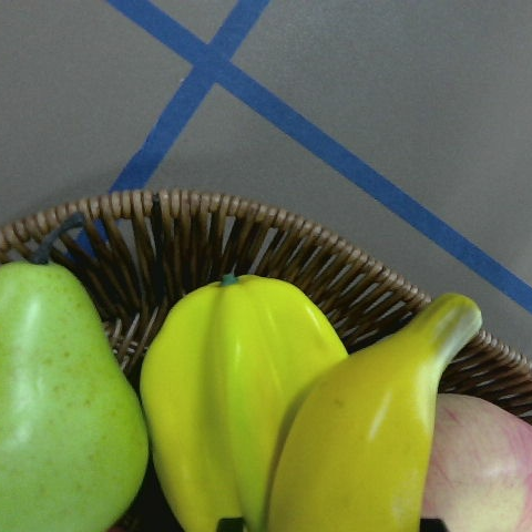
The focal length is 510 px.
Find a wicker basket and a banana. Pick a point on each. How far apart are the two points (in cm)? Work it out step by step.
Wicker basket: pixel (149, 246), depth ≈ 17.9 cm
Banana: pixel (354, 462), depth ≈ 12.7 cm
Offset in the image plane ≈ 8.5 cm
Depth offset = 17.9 - 12.7 = 5.2 cm
Straight-line distance = √(offset in the image plane² + depth offset²) = √(8.5² + 5.2²) = 10.0 cm
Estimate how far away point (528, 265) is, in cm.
24.0
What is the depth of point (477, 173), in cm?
23.0
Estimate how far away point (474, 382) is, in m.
0.207
